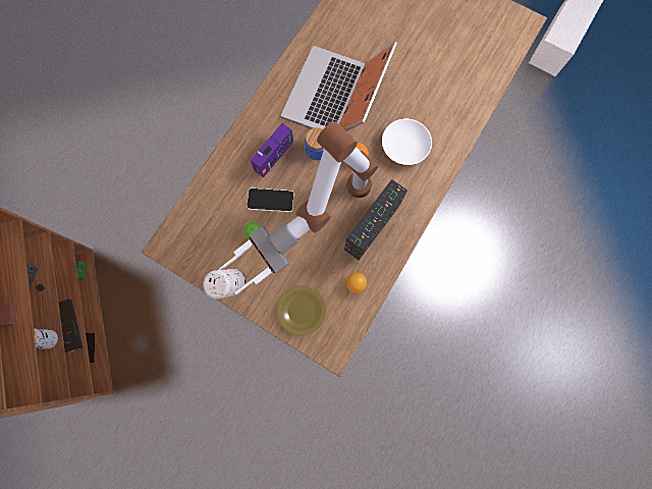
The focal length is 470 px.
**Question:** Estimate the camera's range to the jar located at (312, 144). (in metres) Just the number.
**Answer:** 1.51

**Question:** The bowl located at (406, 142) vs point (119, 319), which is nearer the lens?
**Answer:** bowl located at (406, 142)

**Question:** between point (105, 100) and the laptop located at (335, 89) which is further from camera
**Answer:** point (105, 100)

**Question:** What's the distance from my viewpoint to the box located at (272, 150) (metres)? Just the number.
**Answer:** 1.51

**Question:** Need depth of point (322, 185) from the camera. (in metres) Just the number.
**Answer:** 1.13

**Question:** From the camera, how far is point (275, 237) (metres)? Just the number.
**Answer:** 1.22

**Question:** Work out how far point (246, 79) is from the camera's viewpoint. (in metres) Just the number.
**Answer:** 2.57

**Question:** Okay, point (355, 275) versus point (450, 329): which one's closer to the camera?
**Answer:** point (355, 275)

